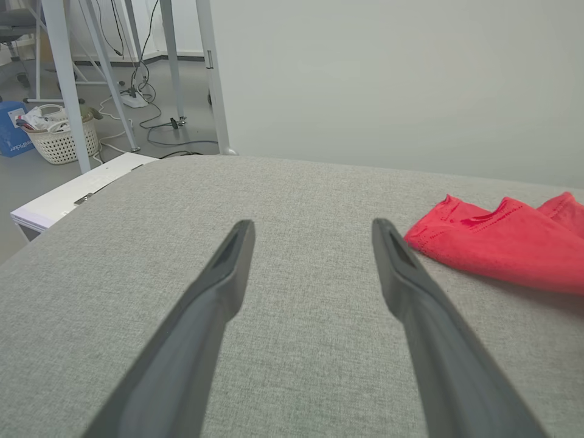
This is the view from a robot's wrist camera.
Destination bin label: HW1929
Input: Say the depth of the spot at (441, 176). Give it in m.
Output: 0.375 m
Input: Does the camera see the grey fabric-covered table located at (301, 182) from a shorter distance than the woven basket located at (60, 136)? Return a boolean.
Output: True
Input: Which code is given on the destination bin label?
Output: HW1929
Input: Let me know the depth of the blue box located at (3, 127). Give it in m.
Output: 1.181 m
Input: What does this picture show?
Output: It shows two dark gripper fingers over a grey, textured surface with a piece of red cloth lying on the right.
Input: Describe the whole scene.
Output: A grey, fabric-like surface fills most of the view, with two gripper fingers reaching over it and a crumpled red cloth at the right. A plain white panel or wall stands behind it. At the upper left, a grey floor holds cables, a pale basket with things in it and something blue beside it.
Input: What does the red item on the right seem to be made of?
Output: It seems to be made of soft fabric.
